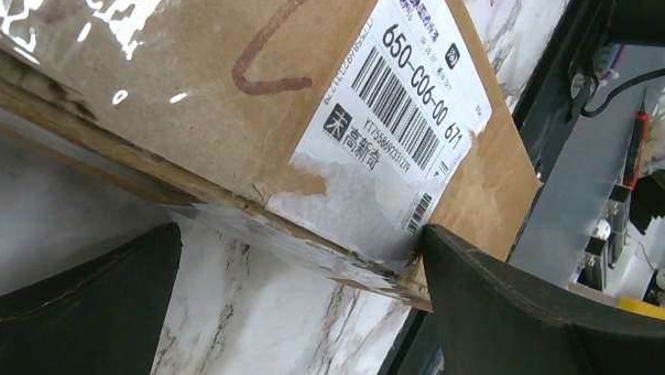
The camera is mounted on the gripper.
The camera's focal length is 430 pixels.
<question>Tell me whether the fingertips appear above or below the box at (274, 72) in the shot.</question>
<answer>below</answer>
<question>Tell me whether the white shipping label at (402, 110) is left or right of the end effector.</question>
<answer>right</answer>
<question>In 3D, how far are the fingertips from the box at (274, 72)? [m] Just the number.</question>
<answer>0.079</answer>
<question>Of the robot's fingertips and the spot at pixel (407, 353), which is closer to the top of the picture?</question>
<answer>the robot's fingertips</answer>
